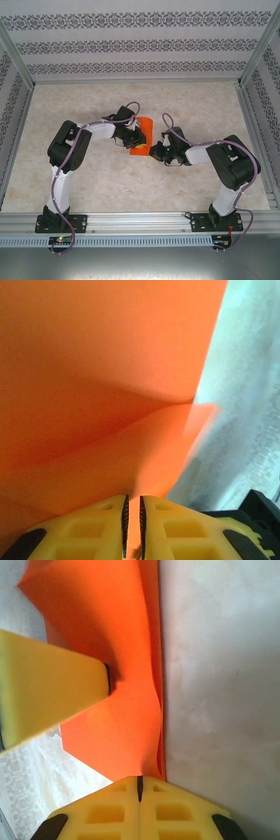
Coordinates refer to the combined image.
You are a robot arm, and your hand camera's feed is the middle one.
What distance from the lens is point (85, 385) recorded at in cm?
6.0

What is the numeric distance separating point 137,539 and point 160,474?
3.7cm

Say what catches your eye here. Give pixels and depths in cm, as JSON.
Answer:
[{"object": "sheet", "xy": [77, 385], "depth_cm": 5.8}]

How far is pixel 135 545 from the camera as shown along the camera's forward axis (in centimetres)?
11.3

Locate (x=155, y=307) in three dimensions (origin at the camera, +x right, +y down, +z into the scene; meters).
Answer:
(0.004, -0.033, 0.067)

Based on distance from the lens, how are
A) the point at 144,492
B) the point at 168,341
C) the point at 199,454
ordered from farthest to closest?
1. the point at 199,454
2. the point at 144,492
3. the point at 168,341

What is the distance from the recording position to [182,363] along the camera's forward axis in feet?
0.281

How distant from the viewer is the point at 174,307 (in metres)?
0.071

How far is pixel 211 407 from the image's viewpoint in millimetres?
120

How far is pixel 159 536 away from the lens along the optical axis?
6.0cm

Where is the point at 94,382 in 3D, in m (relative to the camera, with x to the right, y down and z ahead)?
(-0.012, -0.010, 0.061)

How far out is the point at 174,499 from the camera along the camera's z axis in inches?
5.28

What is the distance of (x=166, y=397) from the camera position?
8.5 cm

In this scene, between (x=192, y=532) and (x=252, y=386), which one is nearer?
(x=192, y=532)

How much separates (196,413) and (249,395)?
67 mm

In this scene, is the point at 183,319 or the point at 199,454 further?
the point at 199,454

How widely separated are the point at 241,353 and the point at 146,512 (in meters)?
0.096

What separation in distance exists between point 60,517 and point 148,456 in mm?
39
